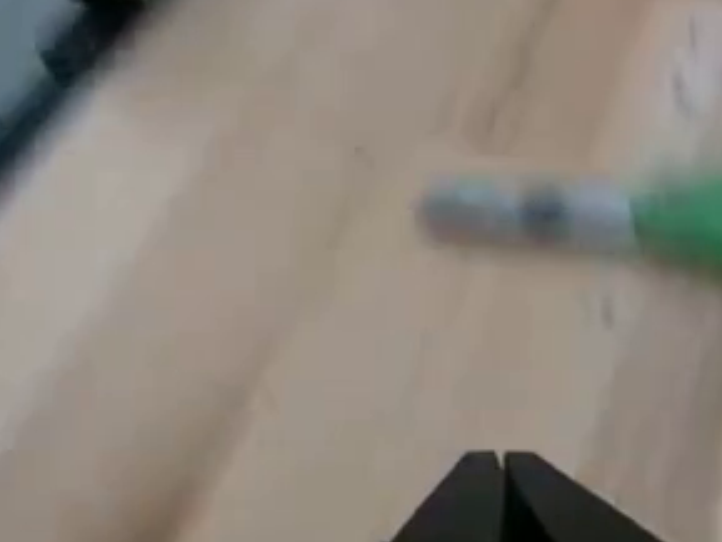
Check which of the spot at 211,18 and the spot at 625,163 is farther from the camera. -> the spot at 211,18
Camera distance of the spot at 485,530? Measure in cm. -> 7.7 centimeters
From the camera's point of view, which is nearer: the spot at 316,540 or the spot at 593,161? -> the spot at 316,540
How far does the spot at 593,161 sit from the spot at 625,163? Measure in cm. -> 0.8 centimeters
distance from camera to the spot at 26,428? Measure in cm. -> 17.1 centimeters
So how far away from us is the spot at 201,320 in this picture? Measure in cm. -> 18.0 centimeters
